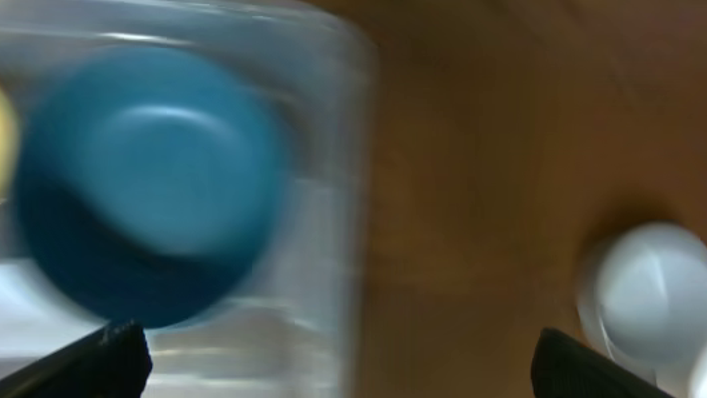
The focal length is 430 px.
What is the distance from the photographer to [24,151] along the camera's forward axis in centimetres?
24.8

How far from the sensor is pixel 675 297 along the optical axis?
16.47 inches

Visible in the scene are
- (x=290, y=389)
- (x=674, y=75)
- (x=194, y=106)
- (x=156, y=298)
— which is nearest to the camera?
(x=156, y=298)

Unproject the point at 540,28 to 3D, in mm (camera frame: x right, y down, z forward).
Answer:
(170, -155, 400)

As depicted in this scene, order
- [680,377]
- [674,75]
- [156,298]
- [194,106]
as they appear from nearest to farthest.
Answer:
1. [156,298]
2. [194,106]
3. [680,377]
4. [674,75]

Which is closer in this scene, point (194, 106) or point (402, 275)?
point (194, 106)

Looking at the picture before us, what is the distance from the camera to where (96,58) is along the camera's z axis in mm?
253

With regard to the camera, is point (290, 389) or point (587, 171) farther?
point (587, 171)

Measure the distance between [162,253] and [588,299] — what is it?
37.8 centimetres

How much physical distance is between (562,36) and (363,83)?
193 mm

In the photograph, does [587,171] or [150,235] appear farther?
[587,171]

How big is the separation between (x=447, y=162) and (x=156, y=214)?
9.55 inches

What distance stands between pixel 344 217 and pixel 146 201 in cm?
15.6

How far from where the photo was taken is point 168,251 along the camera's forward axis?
12.32 inches

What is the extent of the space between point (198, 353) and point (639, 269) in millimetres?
410

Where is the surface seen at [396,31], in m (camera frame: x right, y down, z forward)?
(0.037, -0.144, 0.375)

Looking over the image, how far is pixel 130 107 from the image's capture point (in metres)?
0.299

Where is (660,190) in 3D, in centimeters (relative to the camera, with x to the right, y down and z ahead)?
(29.4, -0.8, 42.5)

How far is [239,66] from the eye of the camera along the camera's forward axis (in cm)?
35.0

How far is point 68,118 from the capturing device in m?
0.267

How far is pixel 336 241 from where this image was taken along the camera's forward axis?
0.367m

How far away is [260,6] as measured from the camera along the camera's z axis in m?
0.353

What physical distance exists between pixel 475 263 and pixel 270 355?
0.195m
